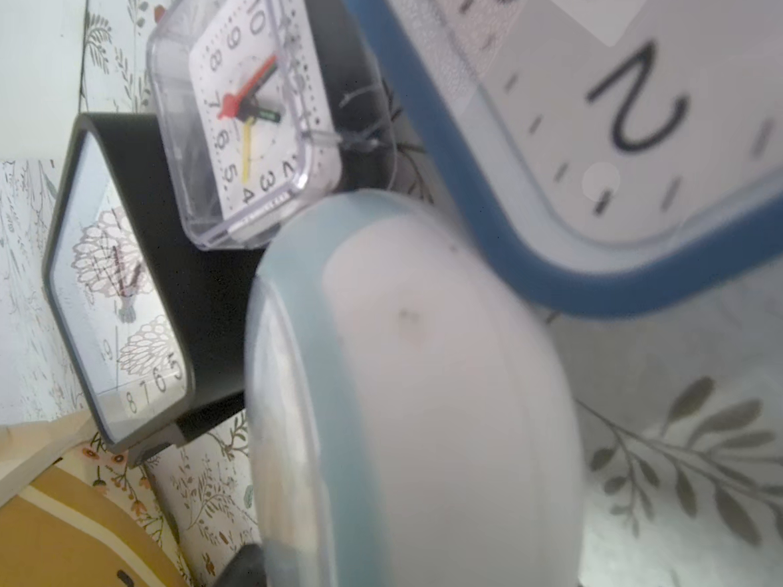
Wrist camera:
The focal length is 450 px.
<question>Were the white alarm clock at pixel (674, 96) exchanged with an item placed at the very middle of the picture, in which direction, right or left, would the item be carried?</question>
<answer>Right</answer>
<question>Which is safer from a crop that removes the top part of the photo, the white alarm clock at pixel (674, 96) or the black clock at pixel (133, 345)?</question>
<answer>The black clock</answer>
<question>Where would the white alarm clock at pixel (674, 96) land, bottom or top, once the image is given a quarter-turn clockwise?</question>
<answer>Bottom</answer>
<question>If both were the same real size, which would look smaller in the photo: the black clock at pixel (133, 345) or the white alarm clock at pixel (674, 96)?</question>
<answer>The black clock</answer>
